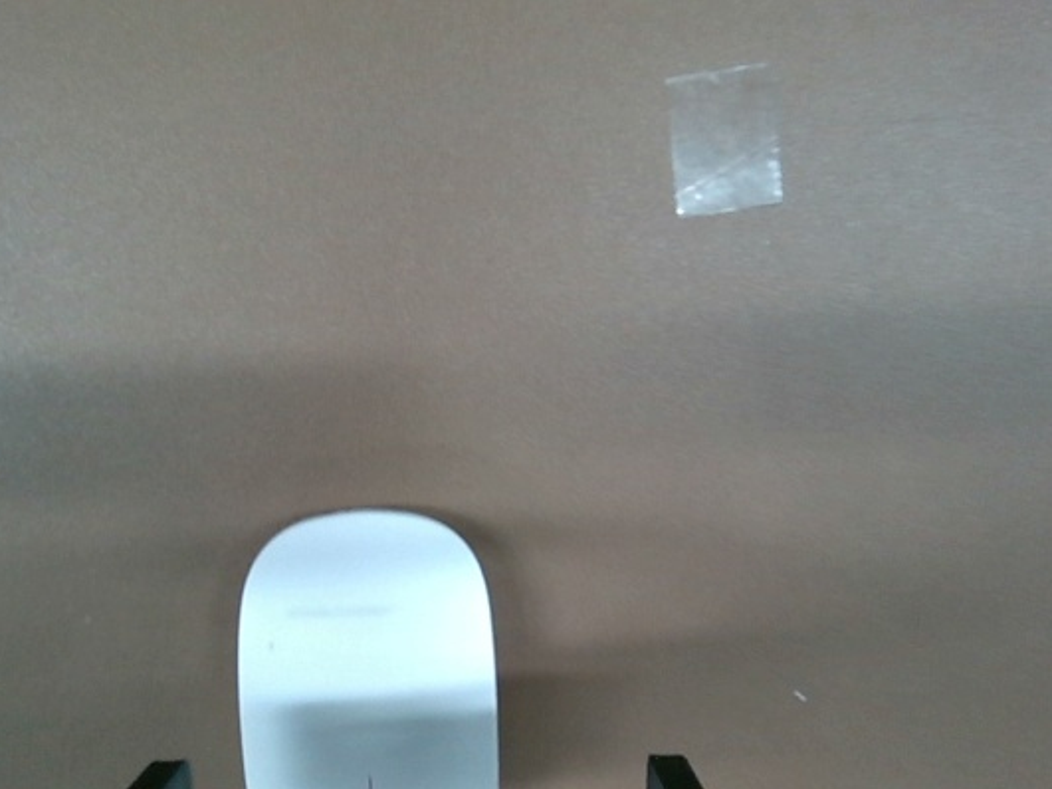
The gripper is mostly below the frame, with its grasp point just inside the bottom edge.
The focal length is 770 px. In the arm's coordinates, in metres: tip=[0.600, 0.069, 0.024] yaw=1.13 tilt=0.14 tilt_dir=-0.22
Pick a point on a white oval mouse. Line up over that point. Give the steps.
White oval mouse: pixel (367, 657)
Where the gripper would land: (425, 728)
Error right in the picture ≈ -0.014 m
Error up in the picture ≈ 0.018 m
Picture right, in the arm's axes = (cos(yaw), sin(yaw)) = (cos(1.13), sin(1.13)) = (0.427, 0.904)
Picture up, in the arm's axes = (-sin(yaw), cos(yaw)) = (-0.904, 0.427)
Move = error right × picture right + error up × picture up = -0.014 × (0.427, 0.904) + 0.018 × (-0.904, 0.427) = (-0.022, -0.005) m
New position = tip + move = (0.600, 0.069) + (-0.022, -0.005) = (0.578, 0.064) m
Distance to move = √((-0.022)² + (-0.005)²) = 0.023 m
Already lined up (within 0.02 m)? 0.023 ≥ 0.02, so no
